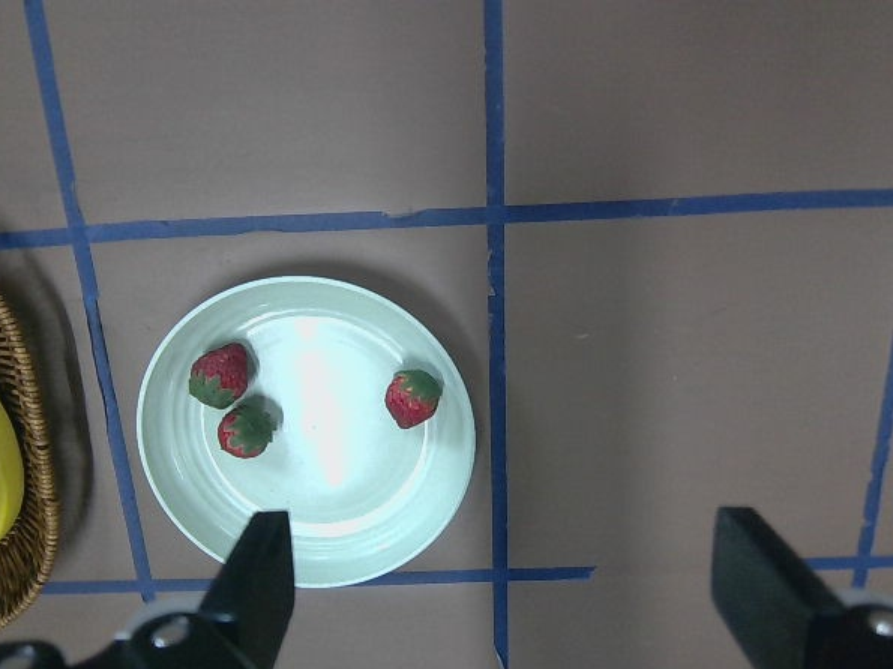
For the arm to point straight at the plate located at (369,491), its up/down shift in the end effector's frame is 4.0 inches down.
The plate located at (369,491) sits 11.4 inches from the gripper's fingertips.
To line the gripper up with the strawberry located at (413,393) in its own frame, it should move 1.5 inches left and 1.2 inches down.
